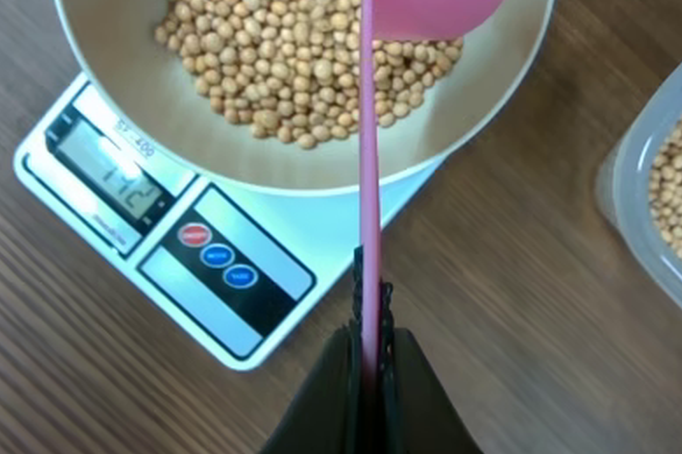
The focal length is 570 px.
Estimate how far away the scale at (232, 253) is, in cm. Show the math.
True size ≈ 15.2 cm
Edges: (69, 88), (317, 302)
Size in pixels = √((317 − 69)² + (302 − 88)²) = 328 px
Depth = focal length × true size ÷ size in pixels = 570 × 15.2 ÷ 328 = 26.4 cm
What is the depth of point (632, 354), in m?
0.290
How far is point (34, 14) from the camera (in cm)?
28.1
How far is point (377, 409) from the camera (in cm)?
7.4
